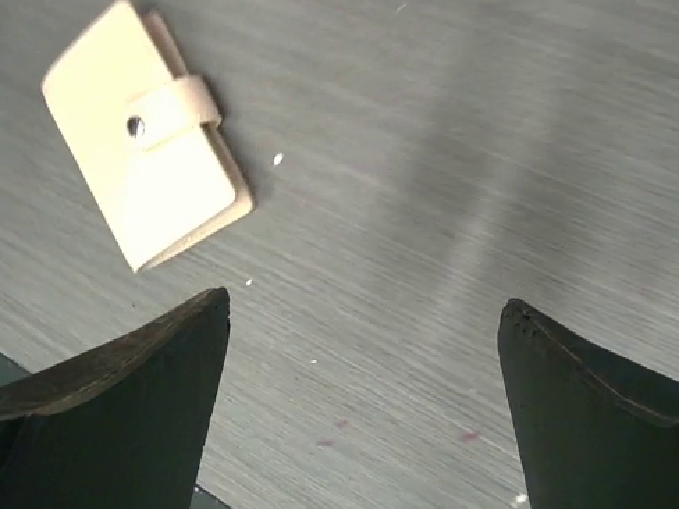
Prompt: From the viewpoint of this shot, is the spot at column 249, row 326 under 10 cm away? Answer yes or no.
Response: No.

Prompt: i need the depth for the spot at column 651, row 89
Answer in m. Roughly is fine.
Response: 0.18 m or so.

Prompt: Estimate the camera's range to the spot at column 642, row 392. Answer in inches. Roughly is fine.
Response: About 3 in from the camera.

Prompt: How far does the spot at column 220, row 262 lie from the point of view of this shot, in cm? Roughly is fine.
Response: The camera is 27 cm from the spot at column 220, row 262.

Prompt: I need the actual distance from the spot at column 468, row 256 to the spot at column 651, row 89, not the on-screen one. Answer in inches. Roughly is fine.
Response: 4 in

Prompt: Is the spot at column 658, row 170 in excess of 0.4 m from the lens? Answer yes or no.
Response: No.

